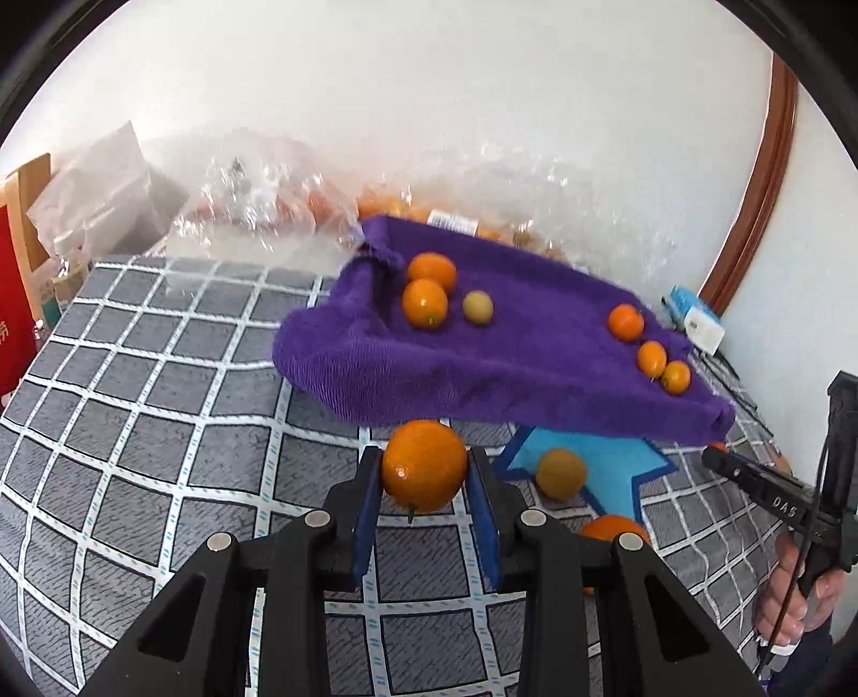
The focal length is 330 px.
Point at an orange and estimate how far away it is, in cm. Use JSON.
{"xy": [611, 528], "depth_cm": 12.0}
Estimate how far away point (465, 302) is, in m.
0.241
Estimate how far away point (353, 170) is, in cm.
39.2
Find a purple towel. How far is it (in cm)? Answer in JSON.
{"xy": [525, 370], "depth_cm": 16.8}
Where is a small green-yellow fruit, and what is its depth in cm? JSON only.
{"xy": [477, 307], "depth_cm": 23.7}
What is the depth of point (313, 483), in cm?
13.1
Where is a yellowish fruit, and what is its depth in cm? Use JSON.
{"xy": [560, 472], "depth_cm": 14.9}
